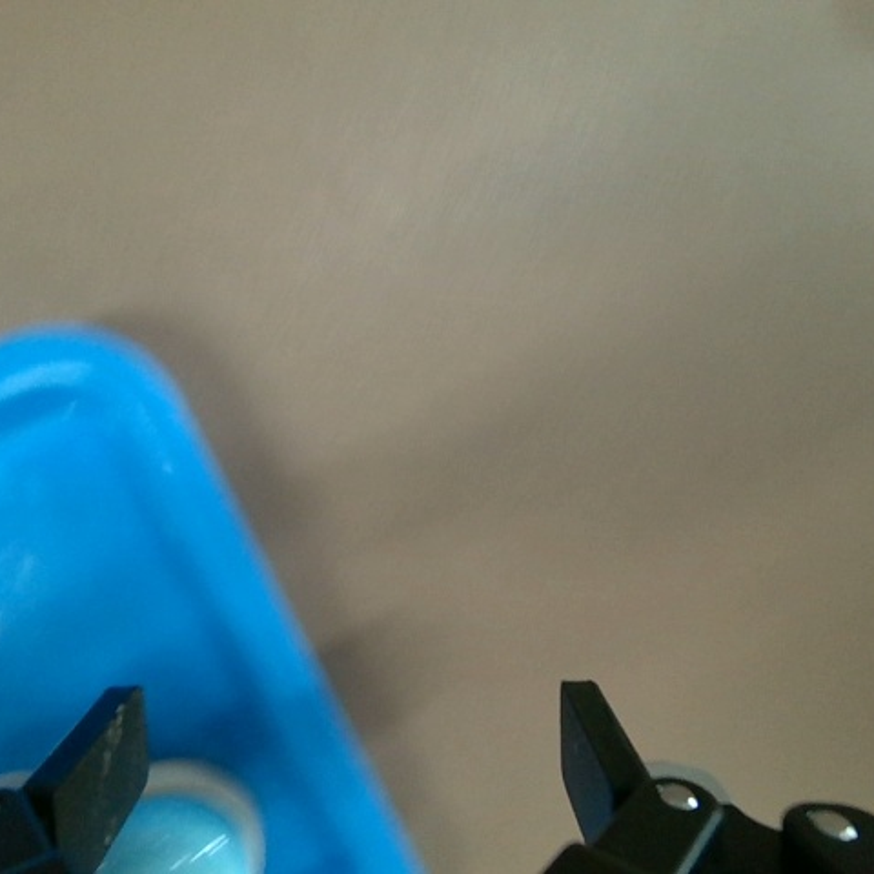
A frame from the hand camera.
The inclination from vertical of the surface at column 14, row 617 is 89 deg.
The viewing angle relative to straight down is 16 deg.
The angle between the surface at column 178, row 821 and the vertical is 13 deg.
